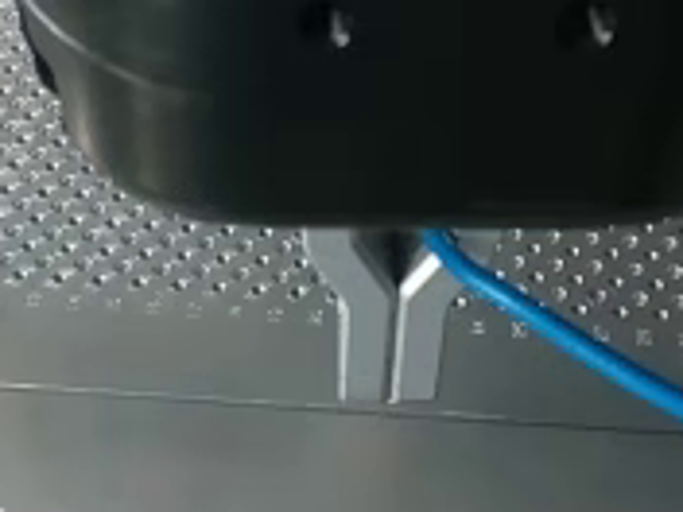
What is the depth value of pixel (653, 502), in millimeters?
514

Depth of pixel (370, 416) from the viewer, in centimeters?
53.6

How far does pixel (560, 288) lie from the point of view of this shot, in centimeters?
59.6

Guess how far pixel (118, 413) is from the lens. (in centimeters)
53.1

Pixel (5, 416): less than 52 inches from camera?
yes

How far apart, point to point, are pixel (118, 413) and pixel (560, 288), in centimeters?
22.8

